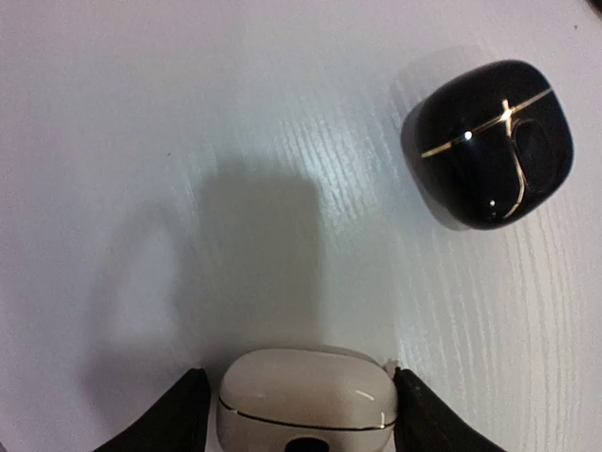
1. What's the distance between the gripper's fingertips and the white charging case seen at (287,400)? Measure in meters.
The white charging case is 0.019 metres away.
